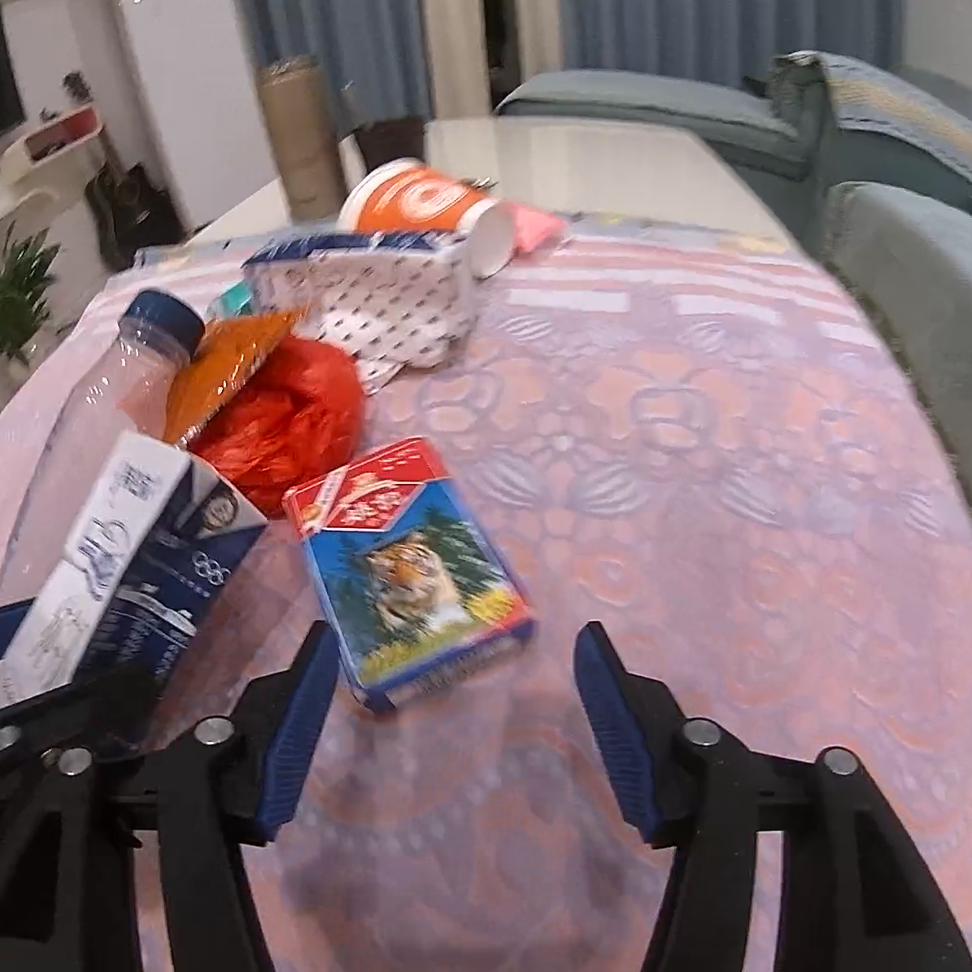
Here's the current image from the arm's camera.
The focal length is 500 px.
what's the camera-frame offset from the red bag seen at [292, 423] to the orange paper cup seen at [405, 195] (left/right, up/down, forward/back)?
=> Right by 29 mm, then up by 181 mm, then forward by 102 mm
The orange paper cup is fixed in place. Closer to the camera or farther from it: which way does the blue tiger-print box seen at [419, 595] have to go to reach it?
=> Farther
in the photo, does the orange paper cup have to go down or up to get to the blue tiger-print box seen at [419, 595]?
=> Down
